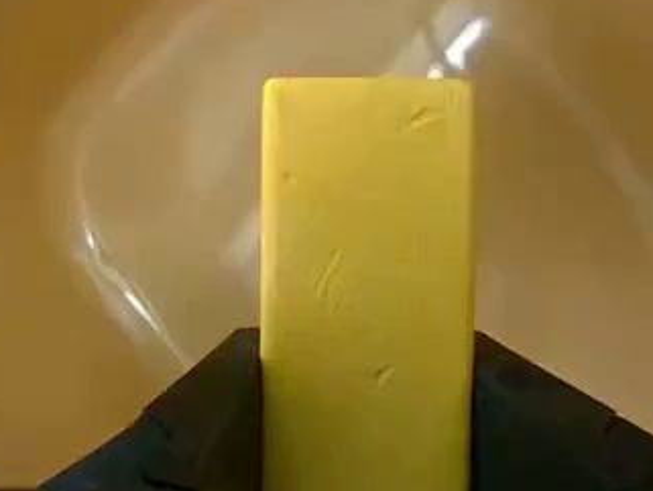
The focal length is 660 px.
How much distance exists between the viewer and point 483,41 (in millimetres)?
174

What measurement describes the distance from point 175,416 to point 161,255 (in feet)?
0.442

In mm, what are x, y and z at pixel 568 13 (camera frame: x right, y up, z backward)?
(61, 58, -168)

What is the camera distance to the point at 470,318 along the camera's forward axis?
0.289ft

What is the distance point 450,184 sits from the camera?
87 mm

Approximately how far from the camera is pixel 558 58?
0.560 feet

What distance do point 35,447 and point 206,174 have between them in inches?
3.47

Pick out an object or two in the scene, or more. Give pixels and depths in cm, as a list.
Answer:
- yellow block (367, 290): 8.7 cm

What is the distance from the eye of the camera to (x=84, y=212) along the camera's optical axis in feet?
0.651

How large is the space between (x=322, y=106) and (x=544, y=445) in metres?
0.049

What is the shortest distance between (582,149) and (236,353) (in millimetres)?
121

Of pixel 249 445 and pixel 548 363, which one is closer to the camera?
pixel 249 445

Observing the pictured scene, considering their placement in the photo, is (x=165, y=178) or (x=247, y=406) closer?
(x=247, y=406)

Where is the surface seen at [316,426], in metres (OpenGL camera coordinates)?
(-0.001, -0.024, -0.087)

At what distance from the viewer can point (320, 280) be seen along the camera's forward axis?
0.087 metres

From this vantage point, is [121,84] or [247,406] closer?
[247,406]

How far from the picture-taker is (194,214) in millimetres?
198

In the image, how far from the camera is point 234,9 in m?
0.183
